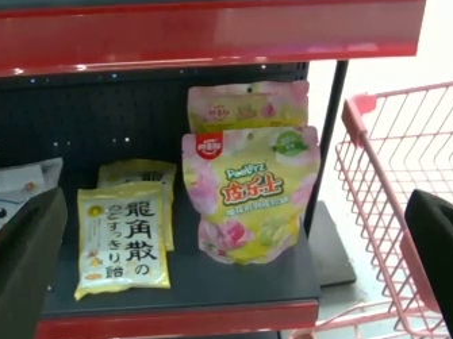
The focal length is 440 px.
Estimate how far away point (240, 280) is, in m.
0.631
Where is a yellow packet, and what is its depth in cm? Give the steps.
Pixel: (122, 246)
Edge pixels: (80, 242), (161, 236)
Apparent span = √((161 − 80)² + (242 − 236)²) = 81 px
True span ≈ 11.8 cm
Depth = focal length × true span / apparent span = 440 × 11.8 / 81 = 64.1 cm
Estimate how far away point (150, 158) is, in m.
0.765
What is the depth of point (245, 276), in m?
0.637
